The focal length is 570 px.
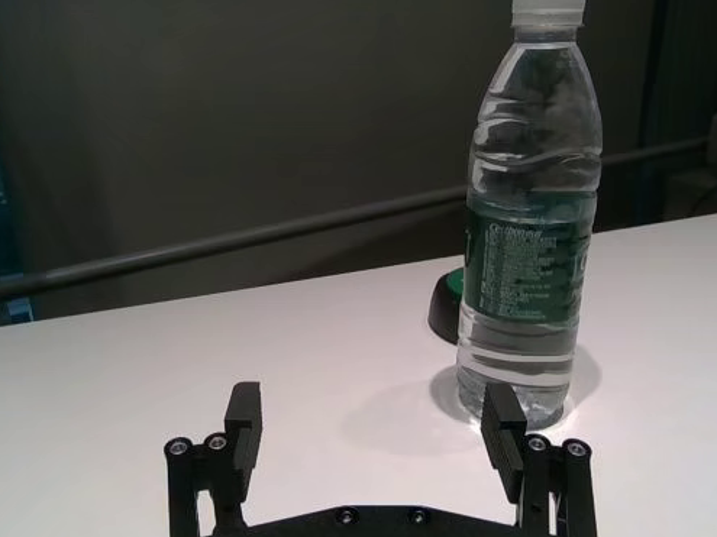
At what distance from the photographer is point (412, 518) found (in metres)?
0.11

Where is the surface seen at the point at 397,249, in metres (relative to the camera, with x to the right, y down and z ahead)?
(0.070, -0.035, 1.033)

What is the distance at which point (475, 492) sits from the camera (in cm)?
27.3

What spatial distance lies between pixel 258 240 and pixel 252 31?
1.016 feet

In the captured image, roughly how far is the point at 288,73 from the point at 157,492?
2.312 ft

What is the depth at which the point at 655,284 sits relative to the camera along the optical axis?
1.548ft

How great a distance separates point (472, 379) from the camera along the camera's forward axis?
1.039ft

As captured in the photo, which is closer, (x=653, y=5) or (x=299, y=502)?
(x=299, y=502)

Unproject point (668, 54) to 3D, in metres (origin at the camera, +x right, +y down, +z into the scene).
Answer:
(0.615, -0.426, 1.117)

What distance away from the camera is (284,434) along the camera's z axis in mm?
313

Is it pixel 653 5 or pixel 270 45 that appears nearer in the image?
pixel 270 45

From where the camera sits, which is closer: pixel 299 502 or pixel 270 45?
pixel 299 502

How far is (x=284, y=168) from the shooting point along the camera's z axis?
0.90m

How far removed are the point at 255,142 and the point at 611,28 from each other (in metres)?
0.73

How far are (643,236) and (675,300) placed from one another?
147 millimetres

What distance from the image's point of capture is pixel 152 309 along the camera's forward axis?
17.81 inches

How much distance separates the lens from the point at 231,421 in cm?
15.0
